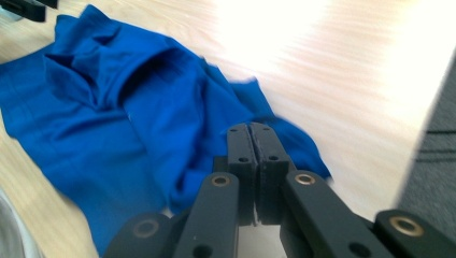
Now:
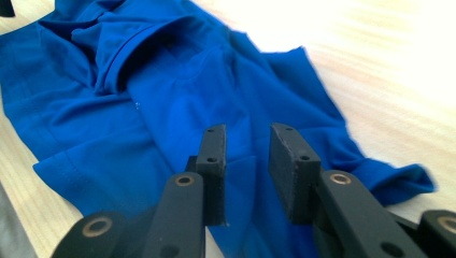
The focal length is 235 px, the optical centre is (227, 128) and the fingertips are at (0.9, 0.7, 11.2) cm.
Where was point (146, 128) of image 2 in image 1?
[139, 138]
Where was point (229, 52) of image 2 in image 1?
[203, 76]
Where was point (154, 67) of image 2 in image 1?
[146, 87]
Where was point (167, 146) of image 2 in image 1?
[156, 153]
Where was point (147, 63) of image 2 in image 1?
[141, 84]
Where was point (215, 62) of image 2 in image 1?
[193, 84]
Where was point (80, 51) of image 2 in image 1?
[80, 76]
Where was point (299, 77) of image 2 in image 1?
[254, 101]
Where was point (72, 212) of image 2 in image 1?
[71, 211]
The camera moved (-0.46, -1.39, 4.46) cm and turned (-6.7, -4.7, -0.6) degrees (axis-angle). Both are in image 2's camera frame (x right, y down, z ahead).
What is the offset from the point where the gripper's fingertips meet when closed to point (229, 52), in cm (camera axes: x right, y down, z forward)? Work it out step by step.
In image 1: (203, 76)
Lens distortion: small
Without the rotation = (203, 76) rotated by (6.7, 4.7, 0.6) degrees = (223, 46)
Disparity in x = 223 - 229 = -6 px, too small to triangulate
Depth ≈ 16.9 cm
Right of the camera = (x - centre x) · depth / focal length = (229 - 227) · 16.9 / 235 = 0.1 cm
Down from the camera = (y - centre y) · depth / focal length = (52 - 128) · 16.9 / 235 = -5.5 cm
From the fingertips = (right, down, depth) - fingertips = (0.1, -5.5, 16.9) - (0.9, 0.7, 11.2) = (-0.8, -6.2, 5.7) cm
Would the fingertips close on that exact spot? no
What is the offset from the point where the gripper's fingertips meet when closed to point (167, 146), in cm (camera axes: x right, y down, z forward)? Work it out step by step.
In image 1: (156, 153)
Lens distortion: small
Without the rotation = (156, 153) rotated by (6.7, 4.7, 0.6) degrees = (177, 125)
Disparity in y = 125 - 146 = -21 px
Pixels from centre = 125 - 128 = -3 px
Depth = (focal length · move down - pixels from centre · move ahead) / disparity = (235 · (-1.39) - (-3) · 4.46) / (-21) = (-326.65 - (-13.38)) / (-21) = -313.27 / (-21) = 14.9 cm
Right of the camera = (x - centre x) · depth / focal length = (167 - 227) · 14.9 / 235 = -3.8 cm
Down from the camera = (y - centre y) · depth / focal length = (146 - 128) · 14.9 / 235 = 1.1 cm
From the fingertips = (right, down, depth) - fingertips = (-3.8, 1.1, 14.9) - (0.9, 0.7, 11.2) = (-4.7, 0.4, 3.7) cm
Would the fingertips close on that exact spot? no
